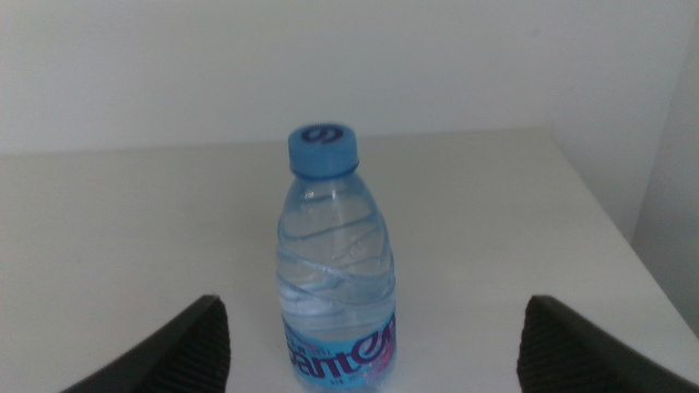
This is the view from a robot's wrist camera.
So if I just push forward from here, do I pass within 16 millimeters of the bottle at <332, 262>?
no
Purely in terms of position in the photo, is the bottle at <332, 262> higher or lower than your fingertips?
higher
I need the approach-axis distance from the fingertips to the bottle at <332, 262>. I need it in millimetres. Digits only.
101
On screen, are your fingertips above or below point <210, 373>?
above
